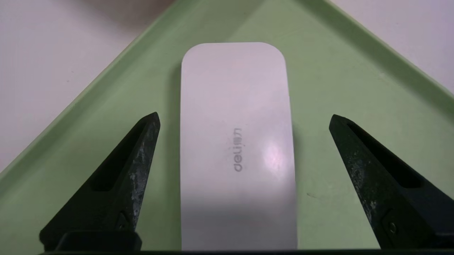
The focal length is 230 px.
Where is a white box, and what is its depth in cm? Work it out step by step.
Pixel: (237, 106)
Opposite edges: (180, 147), (293, 145)
Apparent span = √((293 − 180)² + (147 − 145)²) = 113 px
True span ≈ 6.0 cm
Depth = focal length × true span ÷ apparent span = 230 × 6.0 ÷ 113 = 12.2 cm
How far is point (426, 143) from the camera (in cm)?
15.3
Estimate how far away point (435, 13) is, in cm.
17.0
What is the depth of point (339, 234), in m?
0.143
